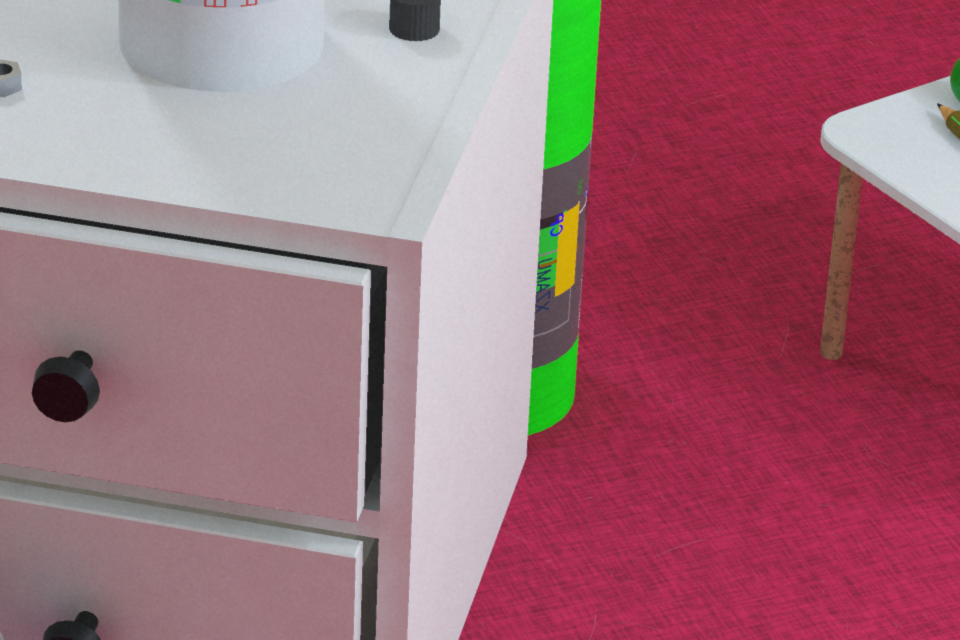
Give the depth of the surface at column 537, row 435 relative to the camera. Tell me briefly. Looks like 1.80 m.
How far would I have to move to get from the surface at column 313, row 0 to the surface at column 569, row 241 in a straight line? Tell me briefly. Looks like 0.28 m.
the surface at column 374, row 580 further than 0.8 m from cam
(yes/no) Yes
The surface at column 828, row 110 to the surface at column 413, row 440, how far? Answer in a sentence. The distance is about 0.69 m.
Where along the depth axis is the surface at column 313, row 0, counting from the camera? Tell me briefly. About 1.52 m.
